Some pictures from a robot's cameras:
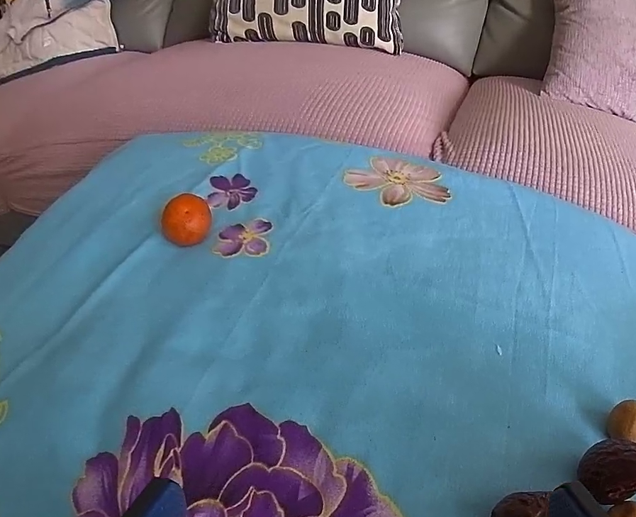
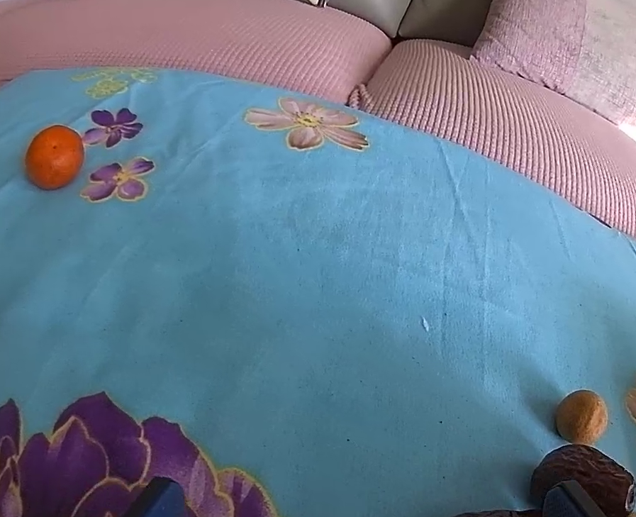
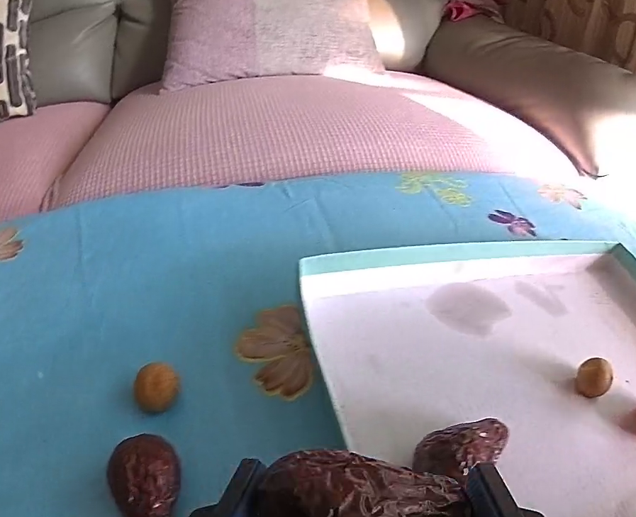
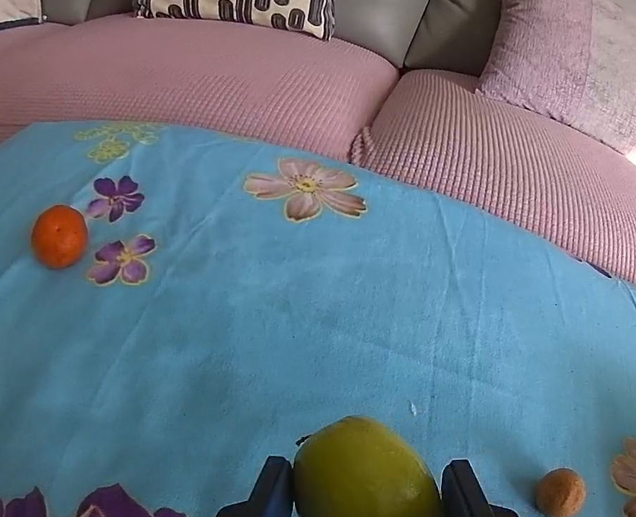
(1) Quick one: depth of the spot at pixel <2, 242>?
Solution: That's 9.0 inches.
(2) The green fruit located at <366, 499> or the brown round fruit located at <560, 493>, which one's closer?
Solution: Going with the green fruit.
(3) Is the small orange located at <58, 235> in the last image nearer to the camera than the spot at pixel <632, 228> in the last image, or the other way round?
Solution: Should be the small orange located at <58, 235> in the last image.
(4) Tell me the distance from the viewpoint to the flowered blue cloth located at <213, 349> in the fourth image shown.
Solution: The camera is 8.1 inches from the flowered blue cloth located at <213, 349> in the fourth image shown.
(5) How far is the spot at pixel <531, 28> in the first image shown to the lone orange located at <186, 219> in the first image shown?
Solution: It's about 33.1 inches.
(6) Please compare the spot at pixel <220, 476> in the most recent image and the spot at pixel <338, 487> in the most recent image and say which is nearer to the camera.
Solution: The closer one is the spot at pixel <338, 487> in the most recent image.
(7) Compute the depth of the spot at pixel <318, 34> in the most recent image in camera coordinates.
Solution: It's 27.7 inches away.
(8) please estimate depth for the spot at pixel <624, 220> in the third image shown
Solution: Its depth is about 17.3 inches.
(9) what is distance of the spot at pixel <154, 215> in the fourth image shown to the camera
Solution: Maybe 10.6 inches.
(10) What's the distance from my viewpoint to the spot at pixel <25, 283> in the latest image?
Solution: I'd say 8.3 inches.
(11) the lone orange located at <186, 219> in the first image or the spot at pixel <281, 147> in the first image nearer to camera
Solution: The lone orange located at <186, 219> in the first image is closest.
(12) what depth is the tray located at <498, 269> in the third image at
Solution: The camera is 12.2 inches from the tray located at <498, 269> in the third image.
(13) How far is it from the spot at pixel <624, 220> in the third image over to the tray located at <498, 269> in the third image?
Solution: I'd say 10.9 inches.
